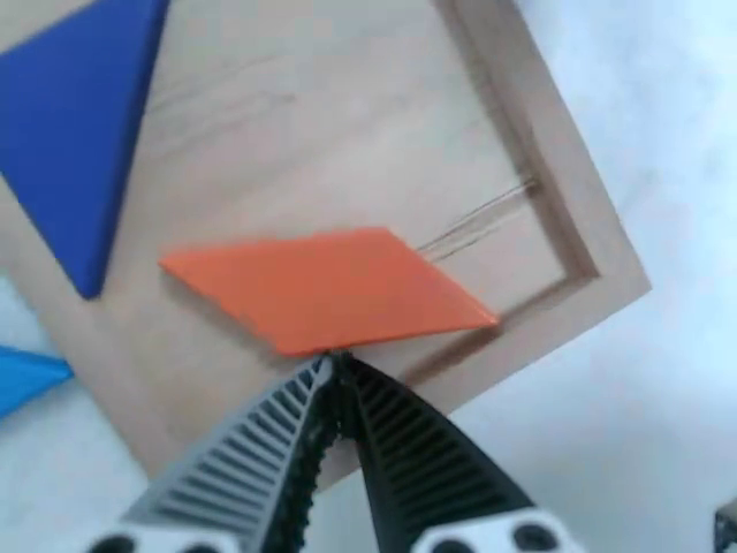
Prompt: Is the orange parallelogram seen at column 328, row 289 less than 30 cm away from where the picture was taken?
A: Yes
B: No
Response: A

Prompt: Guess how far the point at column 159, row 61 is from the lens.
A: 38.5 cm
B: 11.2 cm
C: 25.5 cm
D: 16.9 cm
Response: B

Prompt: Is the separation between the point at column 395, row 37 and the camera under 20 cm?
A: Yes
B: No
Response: A

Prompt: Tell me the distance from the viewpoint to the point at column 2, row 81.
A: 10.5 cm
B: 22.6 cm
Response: A

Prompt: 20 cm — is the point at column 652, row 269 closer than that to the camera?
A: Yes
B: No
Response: A

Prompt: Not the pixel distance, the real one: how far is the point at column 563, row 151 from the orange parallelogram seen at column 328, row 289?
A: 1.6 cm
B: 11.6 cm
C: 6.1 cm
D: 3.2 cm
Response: C

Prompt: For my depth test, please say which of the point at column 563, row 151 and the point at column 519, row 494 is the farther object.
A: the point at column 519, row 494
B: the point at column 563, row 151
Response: B

